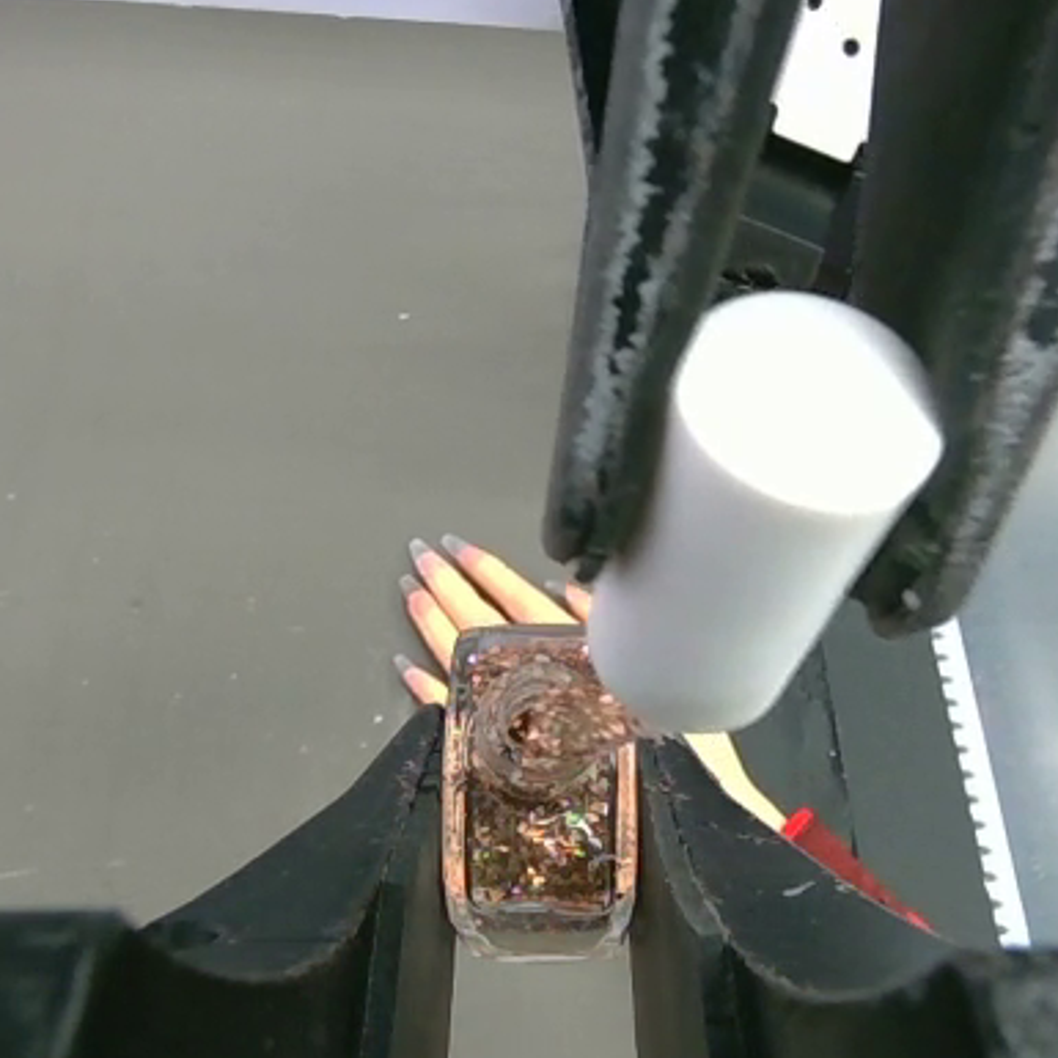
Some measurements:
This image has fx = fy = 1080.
Query: To narrow the gap between the small polish bottle seen at <537, 743> and the white cap seen at <801, 443> by nudging only the white cap seen at <801, 443>, which side of the white cap seen at <801, 443> do you touch, left or right, in the camera's view? Return JSON.
Result: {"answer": "right"}
Query: Is the white cap seen at <801, 443>'s center x pixel coordinate greater than the small polish bottle seen at <537, 743>'s? Return JSON.
Result: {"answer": "yes"}
Query: If this scene were split into depth-ordered layers for compositing, would the layer for the white cap seen at <801, 443> sit above the layer for the small polish bottle seen at <537, 743>? Return JSON.
Result: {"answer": "yes"}
